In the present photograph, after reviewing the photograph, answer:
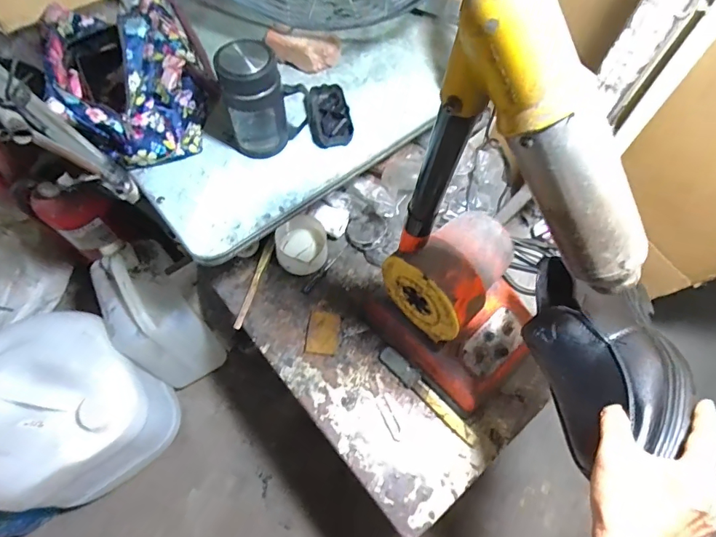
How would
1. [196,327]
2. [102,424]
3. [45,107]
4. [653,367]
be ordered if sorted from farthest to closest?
[196,327] → [102,424] → [45,107] → [653,367]

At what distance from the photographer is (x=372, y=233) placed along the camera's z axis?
757mm

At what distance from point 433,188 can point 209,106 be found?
1.319 feet

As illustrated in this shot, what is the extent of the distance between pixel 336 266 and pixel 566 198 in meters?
0.486

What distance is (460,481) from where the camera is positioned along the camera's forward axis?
1.977 ft

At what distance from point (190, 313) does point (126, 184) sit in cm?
32.1

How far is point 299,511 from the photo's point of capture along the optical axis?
0.921 m

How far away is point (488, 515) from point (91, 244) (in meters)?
1.018

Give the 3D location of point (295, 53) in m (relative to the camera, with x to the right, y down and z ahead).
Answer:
(-0.099, -0.343, 0.676)

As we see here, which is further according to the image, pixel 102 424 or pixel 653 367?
pixel 102 424

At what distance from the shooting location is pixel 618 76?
0.537 m

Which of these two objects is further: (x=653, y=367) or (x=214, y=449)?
(x=214, y=449)

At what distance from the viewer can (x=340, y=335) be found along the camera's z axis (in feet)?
2.280

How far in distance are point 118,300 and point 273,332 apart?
1.074ft

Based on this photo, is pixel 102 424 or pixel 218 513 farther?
pixel 218 513

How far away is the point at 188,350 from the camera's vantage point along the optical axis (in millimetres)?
883

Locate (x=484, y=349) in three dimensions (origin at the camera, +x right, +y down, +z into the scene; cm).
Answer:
(18.4, 11.7, 61.3)

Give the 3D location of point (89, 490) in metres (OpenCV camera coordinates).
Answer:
(-0.525, 0.434, 0.827)

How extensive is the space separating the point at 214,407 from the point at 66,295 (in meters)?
0.477

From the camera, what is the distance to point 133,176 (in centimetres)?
60.1

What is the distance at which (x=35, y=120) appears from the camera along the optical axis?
47.5 centimetres

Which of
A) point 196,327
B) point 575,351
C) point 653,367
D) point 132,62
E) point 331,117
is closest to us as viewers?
point 653,367

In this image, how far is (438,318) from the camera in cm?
53.6
